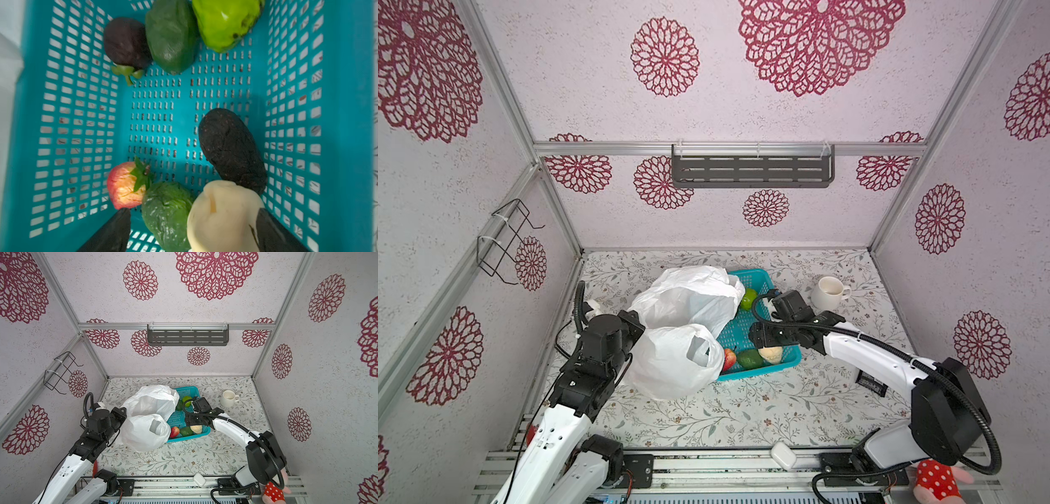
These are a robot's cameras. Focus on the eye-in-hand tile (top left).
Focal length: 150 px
Question: In the photo, does the pale yellow fruit at column 222, row 216 appear to the left of the hand? (Y/N)
Answer: N

Question: In the photo, does the wrinkled green fruit at column 166, row 214 appear to the left of the hand? (Y/N)
Answer: Y

Question: In the photo, does the red fruit at column 124, row 184 appear to the left of the hand? (Y/N)
Answer: Y

Question: In the photo, does the dark oval fruit at column 232, row 149 appear to the left of the hand? (Y/N)
Answer: N

Question: Along the approach vector, what's the offset from the TCP to the wrinkled green fruit at column 166, row 214?
Answer: 1.3 inches

